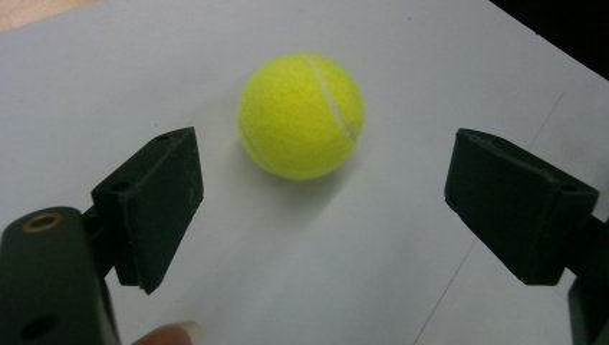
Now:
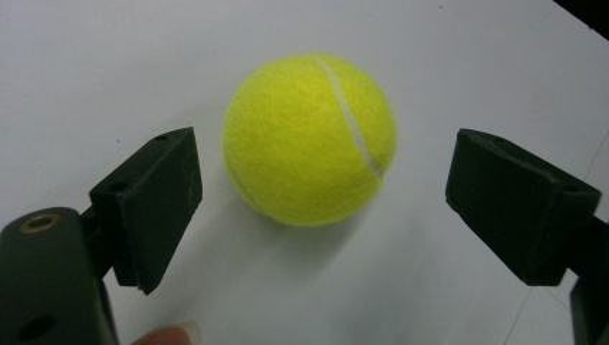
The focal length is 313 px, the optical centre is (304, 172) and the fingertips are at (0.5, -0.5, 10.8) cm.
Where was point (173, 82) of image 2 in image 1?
[185, 84]
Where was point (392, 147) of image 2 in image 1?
[360, 117]
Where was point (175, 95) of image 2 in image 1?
[188, 94]
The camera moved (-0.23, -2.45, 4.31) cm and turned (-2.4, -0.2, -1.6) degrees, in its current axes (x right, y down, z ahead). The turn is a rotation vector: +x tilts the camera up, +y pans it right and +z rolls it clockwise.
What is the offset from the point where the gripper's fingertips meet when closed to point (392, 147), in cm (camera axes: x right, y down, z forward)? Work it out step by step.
Match in image 1: (360, 117)
Lens distortion: small
Corrected for the turn = (360, 117) rotated by (2.4, 0.2, 1.6) degrees = (363, 105)
Shift in y = 105 − 147 = -42 px
Pixels from centre = 105 − 172 = -67 px
Depth = (focal length × move down − pixels from centre × move ahead) / shift = (313 × (-2.45) − (-67) × 4.31) / (-42) = (-766.85 − (-288.77)) / (-42) = -478.08 / (-42) = 11.4 cm
Right of the camera = (x − centre x) × depth / focal length = (392 − 304) × 11.4 / 313 = 3.2 cm
Down from the camera = (y − centre y) × depth / focal length = (147 − 172) × 11.4 / 313 = -0.9 cm
Offset = (right, down, depth) − fingertips = (3.2, -0.9, 11.4) − (0.5, -0.5, 10.8) = (2.7, -0.4, 0.6) cm
Would closing now pinch that exact spot? maybe
